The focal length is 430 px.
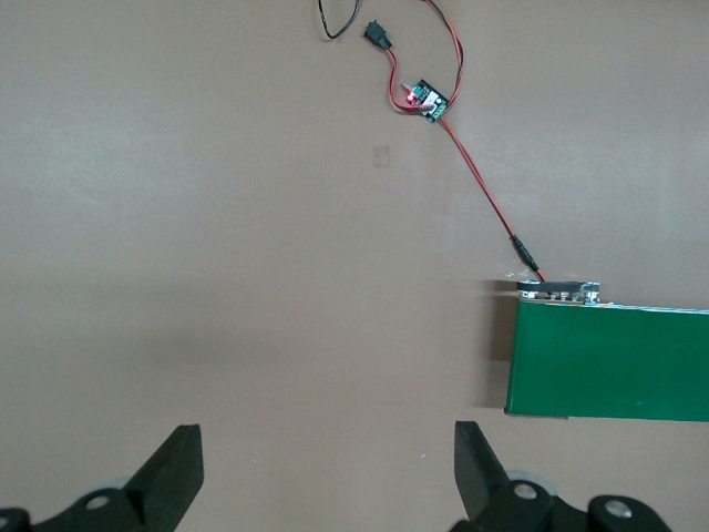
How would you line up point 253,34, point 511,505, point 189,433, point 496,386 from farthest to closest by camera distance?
point 496,386, point 253,34, point 189,433, point 511,505

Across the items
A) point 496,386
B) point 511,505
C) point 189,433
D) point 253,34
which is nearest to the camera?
point 511,505

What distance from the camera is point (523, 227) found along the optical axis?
1.962 feet

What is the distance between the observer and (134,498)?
112mm

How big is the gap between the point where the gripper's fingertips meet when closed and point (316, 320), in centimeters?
44.4

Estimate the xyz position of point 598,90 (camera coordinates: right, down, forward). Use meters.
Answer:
(0.327, -0.246, 0.579)

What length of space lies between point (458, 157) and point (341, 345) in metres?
0.31

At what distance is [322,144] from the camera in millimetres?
576

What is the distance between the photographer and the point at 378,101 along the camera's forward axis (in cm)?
57.1

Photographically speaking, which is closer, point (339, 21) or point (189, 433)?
point (189, 433)

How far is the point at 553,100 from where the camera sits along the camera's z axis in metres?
0.58

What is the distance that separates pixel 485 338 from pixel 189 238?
1.437 feet

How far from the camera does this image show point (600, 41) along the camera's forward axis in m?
0.57

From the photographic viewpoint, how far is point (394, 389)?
2.038 ft

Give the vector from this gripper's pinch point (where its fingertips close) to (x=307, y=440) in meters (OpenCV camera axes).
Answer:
(-0.064, 0.186, 0.462)

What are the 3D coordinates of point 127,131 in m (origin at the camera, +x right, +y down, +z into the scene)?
(-0.306, -0.185, 0.566)

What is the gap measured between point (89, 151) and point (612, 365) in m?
0.74

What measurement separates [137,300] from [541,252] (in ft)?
1.86

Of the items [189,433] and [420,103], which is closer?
[189,433]

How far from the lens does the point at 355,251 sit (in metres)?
0.59

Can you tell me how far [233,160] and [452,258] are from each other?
0.33 metres

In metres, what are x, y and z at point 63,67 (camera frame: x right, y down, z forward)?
(-0.383, -0.265, 0.553)

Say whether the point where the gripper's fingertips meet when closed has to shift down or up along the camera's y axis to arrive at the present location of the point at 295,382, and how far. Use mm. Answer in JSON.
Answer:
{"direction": "down", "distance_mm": 98}

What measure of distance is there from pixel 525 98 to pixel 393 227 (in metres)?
0.25

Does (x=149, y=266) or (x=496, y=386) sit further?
(x=496, y=386)

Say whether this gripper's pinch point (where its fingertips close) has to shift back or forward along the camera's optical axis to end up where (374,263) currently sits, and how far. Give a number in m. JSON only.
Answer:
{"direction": "forward", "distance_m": 0.434}

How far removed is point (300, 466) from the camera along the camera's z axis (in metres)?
0.63
